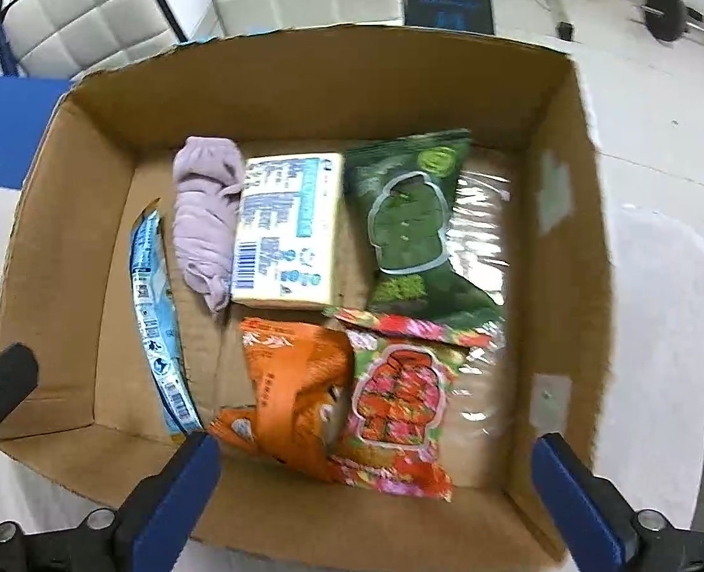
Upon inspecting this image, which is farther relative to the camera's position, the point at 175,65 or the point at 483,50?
the point at 175,65

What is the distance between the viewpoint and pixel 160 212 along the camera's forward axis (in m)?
0.290

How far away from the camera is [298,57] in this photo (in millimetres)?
198

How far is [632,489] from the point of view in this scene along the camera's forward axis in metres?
0.204

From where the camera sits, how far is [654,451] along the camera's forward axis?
0.208 m

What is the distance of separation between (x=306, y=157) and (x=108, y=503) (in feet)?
0.723

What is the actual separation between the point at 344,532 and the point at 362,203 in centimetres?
18.1

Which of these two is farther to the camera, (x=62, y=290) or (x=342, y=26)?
(x=62, y=290)

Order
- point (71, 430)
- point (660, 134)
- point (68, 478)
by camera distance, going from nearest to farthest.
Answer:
point (68, 478) → point (71, 430) → point (660, 134)

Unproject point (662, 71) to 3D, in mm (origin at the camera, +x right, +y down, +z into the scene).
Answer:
(1326, -1001, 1120)

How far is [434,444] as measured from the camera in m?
0.199

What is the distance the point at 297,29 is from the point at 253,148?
12.3 cm

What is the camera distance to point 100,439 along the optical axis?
230 millimetres

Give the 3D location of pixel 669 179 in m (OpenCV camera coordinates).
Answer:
(1.091, -0.409, 1.001)

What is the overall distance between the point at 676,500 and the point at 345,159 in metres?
0.361

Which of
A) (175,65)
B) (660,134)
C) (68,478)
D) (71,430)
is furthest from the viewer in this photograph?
(660,134)

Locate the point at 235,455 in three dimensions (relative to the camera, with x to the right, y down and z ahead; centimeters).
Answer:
(-8.1, 11.3, 24.1)

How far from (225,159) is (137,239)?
0.087 meters

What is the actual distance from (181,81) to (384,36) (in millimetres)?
133

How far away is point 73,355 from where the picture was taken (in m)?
0.246

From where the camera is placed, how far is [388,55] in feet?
0.627

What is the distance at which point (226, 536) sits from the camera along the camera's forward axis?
140 millimetres

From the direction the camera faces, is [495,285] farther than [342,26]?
Yes
